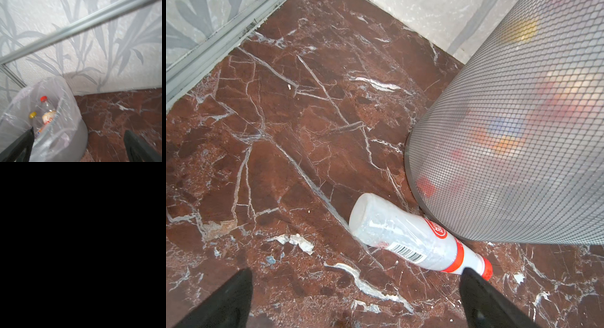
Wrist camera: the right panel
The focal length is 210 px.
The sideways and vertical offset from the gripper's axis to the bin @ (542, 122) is 0.138 m right and 0.044 m up.
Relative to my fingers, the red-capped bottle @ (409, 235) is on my right.
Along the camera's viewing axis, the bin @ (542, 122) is 0.152 m out.
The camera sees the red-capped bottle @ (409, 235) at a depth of 0.239 m.
